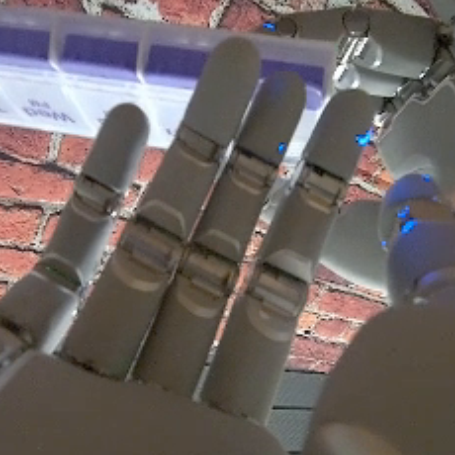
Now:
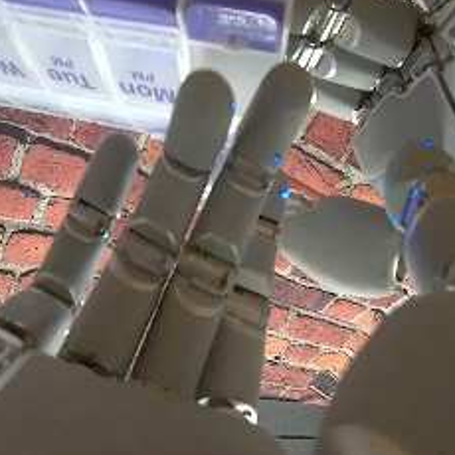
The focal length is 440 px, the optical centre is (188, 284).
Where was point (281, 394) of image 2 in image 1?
[311, 368]
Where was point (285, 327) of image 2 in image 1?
[316, 301]
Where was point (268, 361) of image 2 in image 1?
[297, 335]
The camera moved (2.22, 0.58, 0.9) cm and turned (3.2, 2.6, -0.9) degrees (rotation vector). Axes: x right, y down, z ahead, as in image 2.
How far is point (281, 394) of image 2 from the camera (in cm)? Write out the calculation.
In image 1: (311, 368)
Lens distortion: small, but non-square pixels can throw off triangulation
Depth ~ 109.9 cm
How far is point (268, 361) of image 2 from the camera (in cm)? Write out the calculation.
In image 1: (297, 335)
Lens distortion: small, but non-square pixels can throw off triangulation
Depth ~ 98.0 cm
